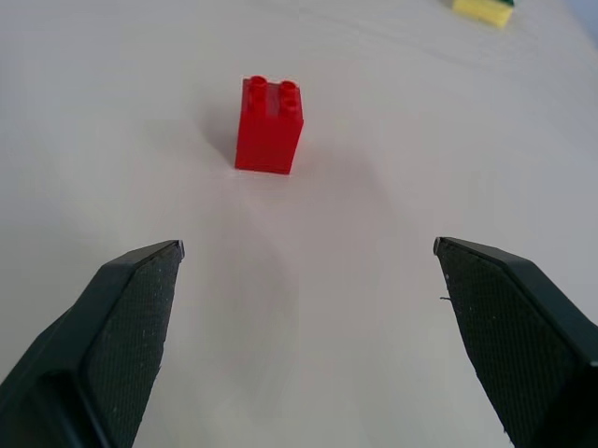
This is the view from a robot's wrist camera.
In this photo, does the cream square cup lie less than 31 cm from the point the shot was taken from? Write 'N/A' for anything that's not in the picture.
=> N/A
How far is point (161, 317) from me, looking through this camera? In centimetres, please.
=> 8.6
What's the distance from my viewpoint to point (252, 331)? In centimetres, please.
=> 14.2
What's the camera's distance to the red cube? In centimetres, please. Write 'N/A' for anything that's not in the picture.
=> 18.4
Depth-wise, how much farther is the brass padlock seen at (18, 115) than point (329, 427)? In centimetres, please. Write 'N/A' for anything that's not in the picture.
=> N/A
